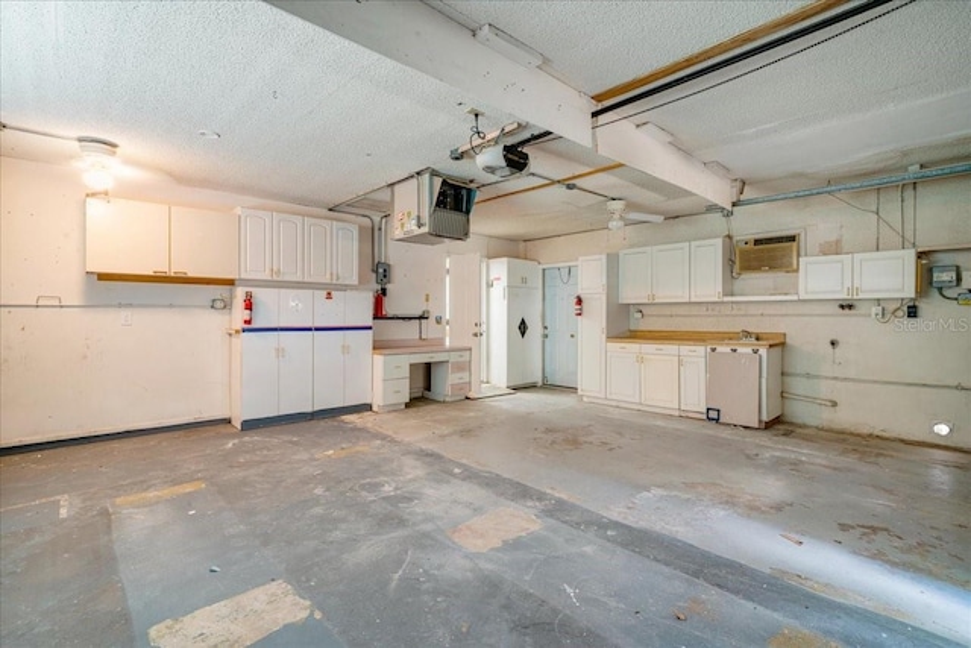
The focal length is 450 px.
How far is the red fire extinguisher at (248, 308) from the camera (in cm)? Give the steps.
Edges: (248, 290), (247, 325)
Real size ~ 38.6 cm
Size in the image = sqrt((248 - 247)**2 + (325 - 290)**2) = 35 px
Depth = focal length * real size / size in the image = 450 * 38.6 / 35 = 496.3 cm
